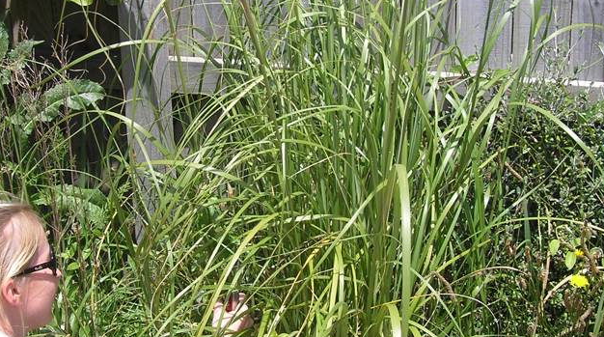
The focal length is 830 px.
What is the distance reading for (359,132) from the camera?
2182mm

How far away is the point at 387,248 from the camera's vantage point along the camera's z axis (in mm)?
2047

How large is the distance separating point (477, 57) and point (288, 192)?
1.36 metres

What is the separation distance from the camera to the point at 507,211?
238 cm

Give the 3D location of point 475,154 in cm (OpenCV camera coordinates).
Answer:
(46, -4, 221)

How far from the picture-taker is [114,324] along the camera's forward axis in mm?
2625

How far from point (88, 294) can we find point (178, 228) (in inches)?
12.6

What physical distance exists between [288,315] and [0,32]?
6.24 feet

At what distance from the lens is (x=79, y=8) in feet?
12.3

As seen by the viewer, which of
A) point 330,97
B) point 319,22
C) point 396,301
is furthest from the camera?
point 319,22

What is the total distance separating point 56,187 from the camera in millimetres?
2549

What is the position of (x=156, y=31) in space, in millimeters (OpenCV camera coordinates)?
(-600, -566, 3410)

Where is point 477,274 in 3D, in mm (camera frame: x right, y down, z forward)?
(451, 273, 2142)

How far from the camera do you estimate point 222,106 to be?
205cm

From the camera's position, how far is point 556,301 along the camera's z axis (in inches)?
98.2

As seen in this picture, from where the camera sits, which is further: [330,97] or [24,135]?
[24,135]

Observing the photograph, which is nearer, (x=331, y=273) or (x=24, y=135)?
(x=331, y=273)

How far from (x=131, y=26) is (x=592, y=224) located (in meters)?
2.00

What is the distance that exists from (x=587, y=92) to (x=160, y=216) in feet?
4.83

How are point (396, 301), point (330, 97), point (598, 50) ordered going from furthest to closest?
point (598, 50) → point (330, 97) → point (396, 301)

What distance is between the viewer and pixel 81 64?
3.79 metres

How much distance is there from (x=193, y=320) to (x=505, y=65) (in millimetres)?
1740

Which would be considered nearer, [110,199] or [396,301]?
[396,301]
